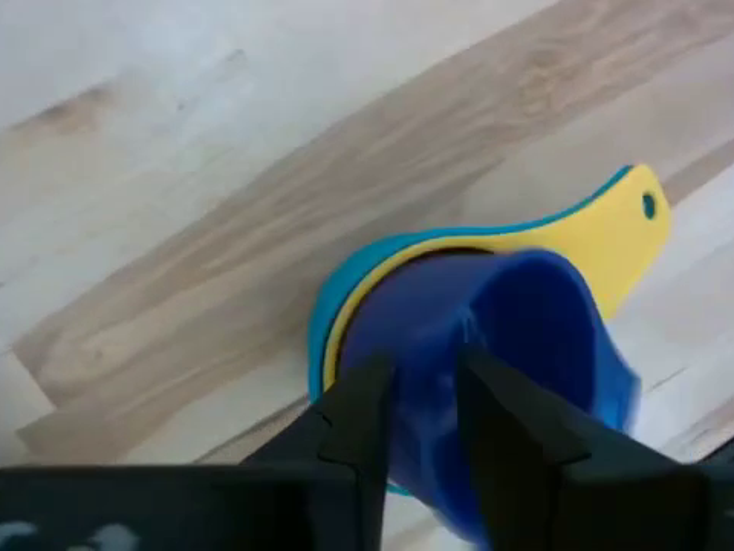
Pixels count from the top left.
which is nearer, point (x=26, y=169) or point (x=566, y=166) point (x=26, y=169)
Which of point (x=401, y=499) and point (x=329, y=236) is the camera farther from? point (x=401, y=499)
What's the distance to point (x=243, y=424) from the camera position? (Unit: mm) 187 mm
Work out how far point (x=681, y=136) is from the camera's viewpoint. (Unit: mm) 217 mm
